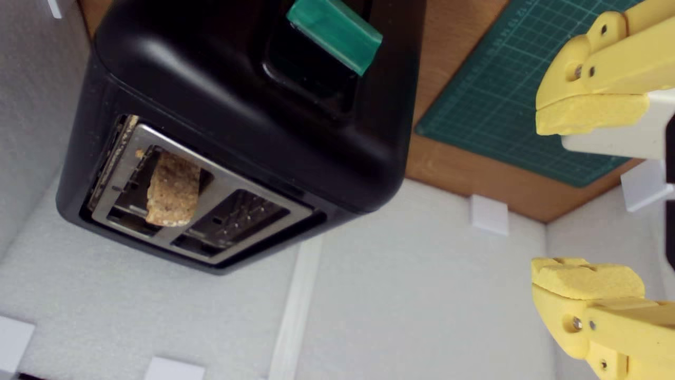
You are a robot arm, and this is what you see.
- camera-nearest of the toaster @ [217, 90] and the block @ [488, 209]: the toaster
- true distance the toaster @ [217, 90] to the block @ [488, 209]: 0.650 meters
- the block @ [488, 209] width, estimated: 0.077 meters
